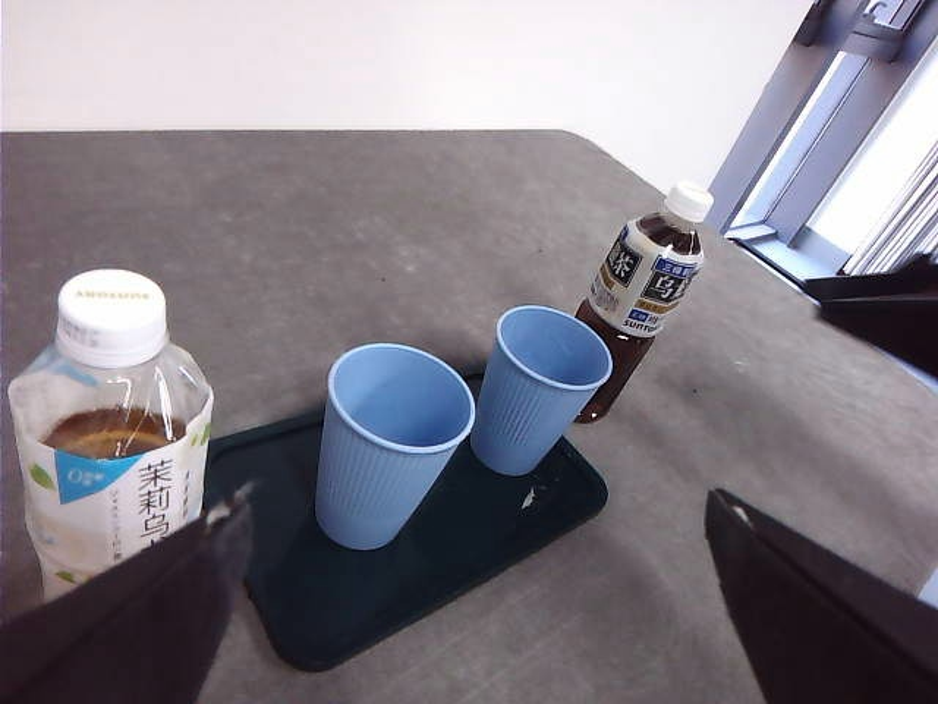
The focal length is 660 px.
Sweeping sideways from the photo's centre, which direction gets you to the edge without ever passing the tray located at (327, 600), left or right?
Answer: right
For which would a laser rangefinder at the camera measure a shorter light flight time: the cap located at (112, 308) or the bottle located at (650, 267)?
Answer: the cap
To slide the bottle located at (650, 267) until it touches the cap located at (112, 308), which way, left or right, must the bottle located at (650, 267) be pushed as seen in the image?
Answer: left
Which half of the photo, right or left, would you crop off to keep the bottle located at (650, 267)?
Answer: left
